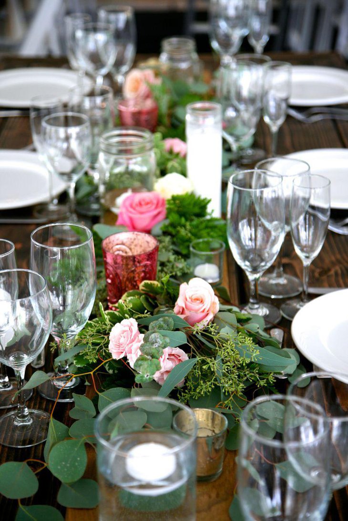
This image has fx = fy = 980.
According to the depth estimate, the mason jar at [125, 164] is 1.50 m from the camera.
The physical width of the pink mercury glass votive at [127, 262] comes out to 0.07 m.
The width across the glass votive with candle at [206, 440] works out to 0.05 m.
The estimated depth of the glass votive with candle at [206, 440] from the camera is 0.97 m.
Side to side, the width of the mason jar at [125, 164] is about 0.09 m.
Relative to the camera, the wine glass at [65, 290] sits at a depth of 1.11 m.
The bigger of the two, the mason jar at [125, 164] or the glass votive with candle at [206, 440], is the mason jar.
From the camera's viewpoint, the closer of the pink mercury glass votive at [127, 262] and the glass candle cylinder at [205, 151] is the pink mercury glass votive.
